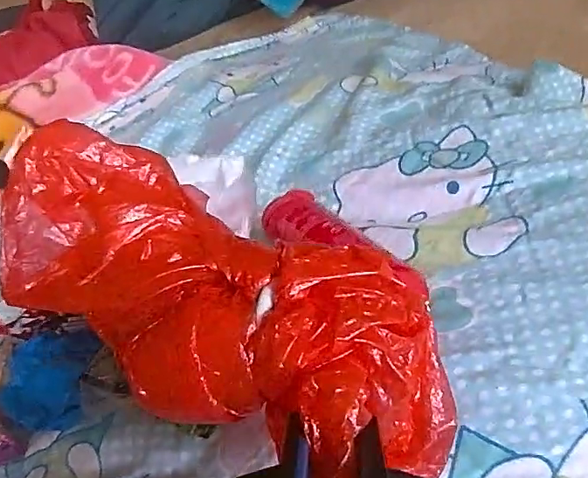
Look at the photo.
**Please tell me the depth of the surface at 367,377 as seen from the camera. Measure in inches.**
4.4 inches

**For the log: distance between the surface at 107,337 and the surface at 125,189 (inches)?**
1.7 inches

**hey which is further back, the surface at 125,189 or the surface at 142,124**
The surface at 142,124

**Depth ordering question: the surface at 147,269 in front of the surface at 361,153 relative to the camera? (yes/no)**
Yes

